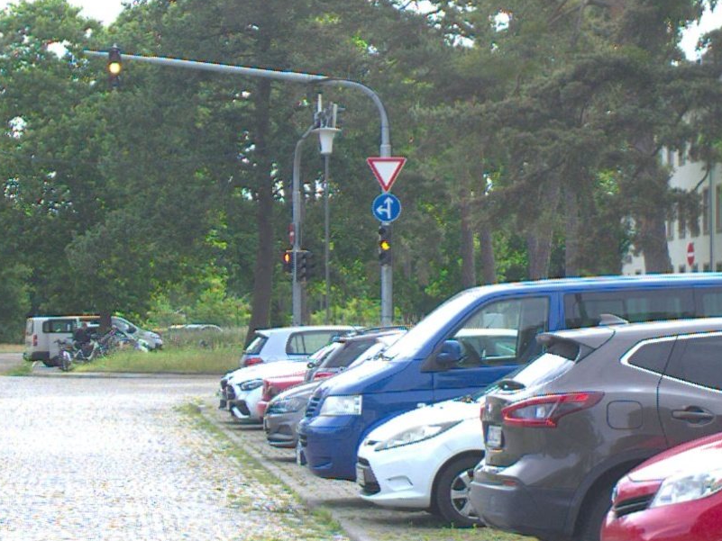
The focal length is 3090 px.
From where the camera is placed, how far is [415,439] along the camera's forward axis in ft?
79.7

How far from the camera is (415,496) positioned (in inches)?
953

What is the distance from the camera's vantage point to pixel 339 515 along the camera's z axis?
86.0 ft

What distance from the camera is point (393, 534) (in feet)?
76.3

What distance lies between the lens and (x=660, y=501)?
1559 cm

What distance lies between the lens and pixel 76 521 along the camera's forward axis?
77.3ft

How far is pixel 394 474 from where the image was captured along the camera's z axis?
80.5ft

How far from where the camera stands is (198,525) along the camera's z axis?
921 inches

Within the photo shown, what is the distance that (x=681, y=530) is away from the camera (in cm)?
1525
